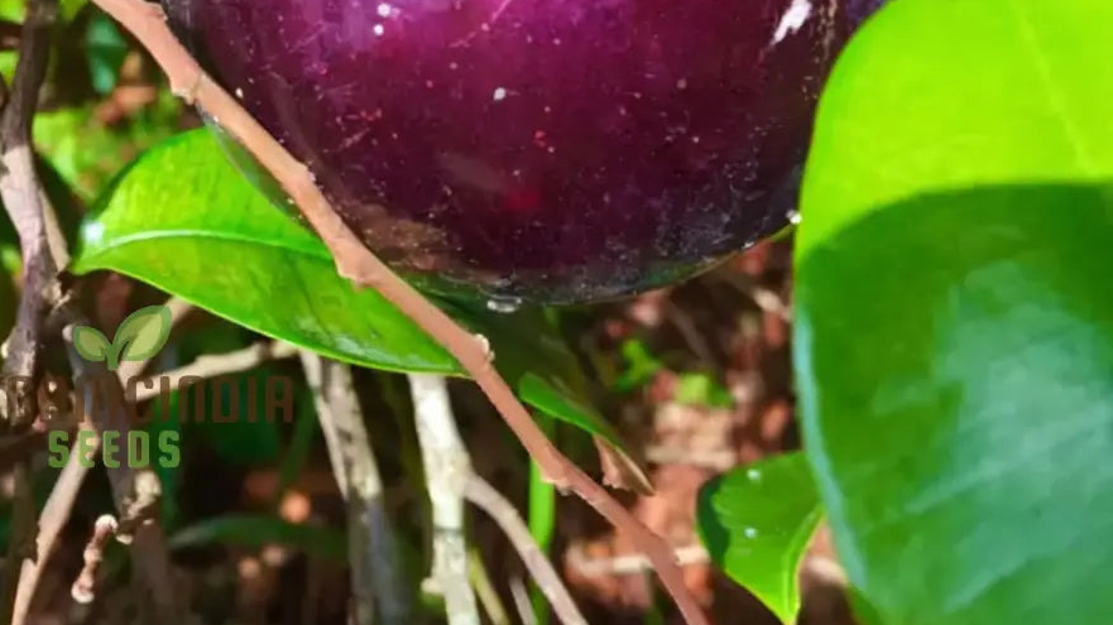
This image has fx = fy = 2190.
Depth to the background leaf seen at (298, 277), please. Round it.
11in
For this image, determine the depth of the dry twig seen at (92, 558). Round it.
10in
